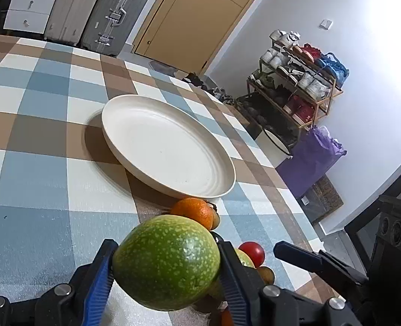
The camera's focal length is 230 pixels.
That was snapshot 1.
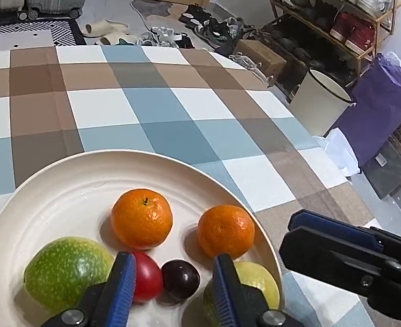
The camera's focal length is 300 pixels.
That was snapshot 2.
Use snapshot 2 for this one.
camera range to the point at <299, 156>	42 cm
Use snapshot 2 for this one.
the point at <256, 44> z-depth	177 cm
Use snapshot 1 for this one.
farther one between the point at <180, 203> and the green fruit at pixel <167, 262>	the point at <180, 203>
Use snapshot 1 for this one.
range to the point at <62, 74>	36 cm
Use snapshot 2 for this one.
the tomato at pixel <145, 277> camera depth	18 cm
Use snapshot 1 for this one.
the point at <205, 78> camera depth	314 cm
